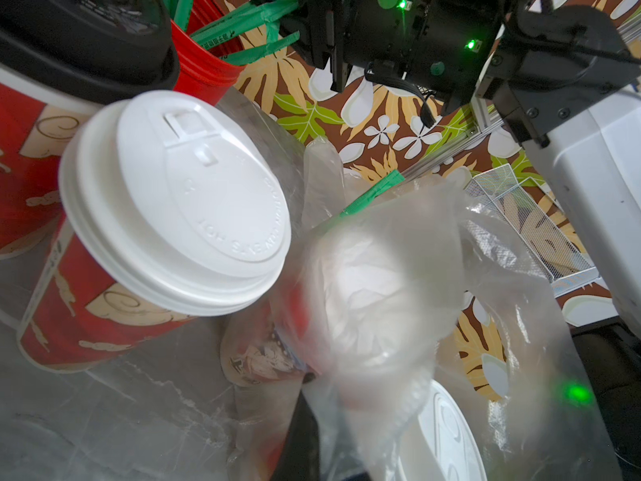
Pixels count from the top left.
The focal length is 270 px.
Question: How do the spot at 203,54 and the black-lidded cup located at 59,41 compare, which is closer to the camera?
Answer: black-lidded cup located at 59,41

Question: Does the camera see the spot at 182,100 at a greater distance than the spot at 12,442?
Answer: no

Question: Okay, the spot at 73,326 versus the spot at 205,77: which one's closer to the camera?
Answer: spot at 73,326

Question: Give me the depth of the spot at 99,43. Report lengths in millimeters. Number only.
Answer: 89

